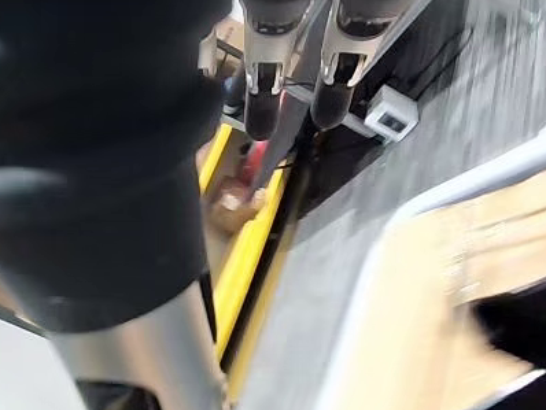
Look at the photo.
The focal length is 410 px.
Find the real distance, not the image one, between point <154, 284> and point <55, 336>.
2.1 centimetres.

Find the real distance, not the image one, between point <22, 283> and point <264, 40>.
11.0 centimetres.

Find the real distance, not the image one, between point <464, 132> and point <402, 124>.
33.8 centimetres.

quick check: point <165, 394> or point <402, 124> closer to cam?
Point <165, 394>.

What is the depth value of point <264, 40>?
14.1 centimetres.

